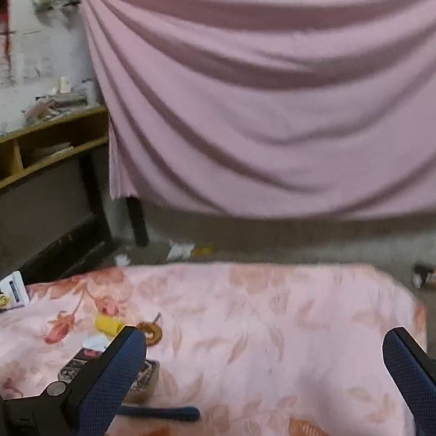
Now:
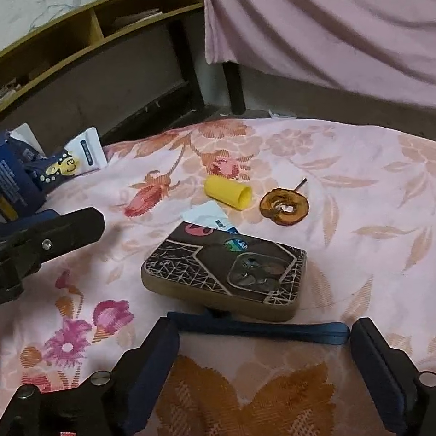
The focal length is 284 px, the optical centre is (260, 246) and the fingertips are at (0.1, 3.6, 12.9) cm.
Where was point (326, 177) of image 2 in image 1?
[175, 310]
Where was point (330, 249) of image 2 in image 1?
[177, 358]
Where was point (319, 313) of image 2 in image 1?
[168, 398]
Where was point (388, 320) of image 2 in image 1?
[213, 397]
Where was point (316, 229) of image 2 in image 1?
[168, 346]
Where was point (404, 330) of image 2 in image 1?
[224, 401]
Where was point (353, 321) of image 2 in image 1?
[189, 400]
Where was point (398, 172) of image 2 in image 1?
[225, 298]
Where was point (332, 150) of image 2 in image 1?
[180, 289]
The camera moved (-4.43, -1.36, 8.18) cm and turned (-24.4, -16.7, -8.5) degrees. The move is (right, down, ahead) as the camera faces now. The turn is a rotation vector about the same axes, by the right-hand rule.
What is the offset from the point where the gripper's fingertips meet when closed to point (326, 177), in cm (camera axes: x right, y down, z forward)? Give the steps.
In image 1: (175, 310)
Lens distortion: too large to triangulate
Depth by eye ≈ 17.1 cm
Right of the camera ≈ 4.2 cm
Down from the camera ≈ -4.3 cm
From the fingertips = (right, down, depth) - fingertips = (4.2, -4.3, 17.1) - (0.1, 3.6, 12.9) = (4.1, -7.9, 4.2) cm
Would the fingertips close on that exact spot? no
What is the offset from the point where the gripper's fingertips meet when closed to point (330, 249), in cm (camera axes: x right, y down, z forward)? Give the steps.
In image 1: (177, 358)
Lens distortion: too large to triangulate
Depth by eye ≈ 14.9 cm
Right of the camera = (x - centre x) × depth / focal length = (330 - 260) × 14.9 / 284 = 3.7 cm
Down from the camera = (y - centre y) × depth / focal length = (249 - 246) × 14.9 / 284 = 0.2 cm
From the fingertips = (right, down, depth) - fingertips = (3.7, 0.2, 14.9) - (0.1, 3.6, 12.9) = (3.6, -3.4, 2.0) cm
Would the fingertips close on that exact spot? no
